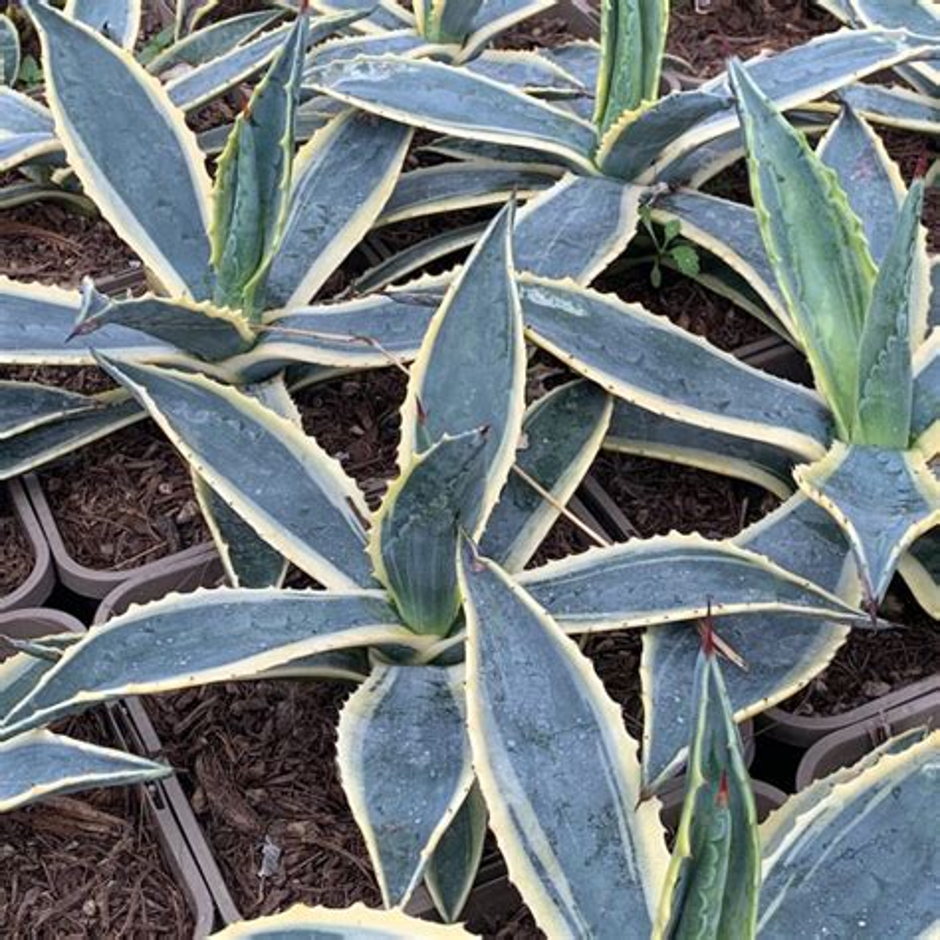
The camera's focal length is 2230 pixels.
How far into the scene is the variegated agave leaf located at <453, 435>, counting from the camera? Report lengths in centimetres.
The z-distance from the camera to the variegated agave leaf located at <453, 435> is 100.8cm.
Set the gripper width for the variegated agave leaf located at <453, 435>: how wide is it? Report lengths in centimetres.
Side to side, the width of the variegated agave leaf located at <453, 435> is about 5.1cm.
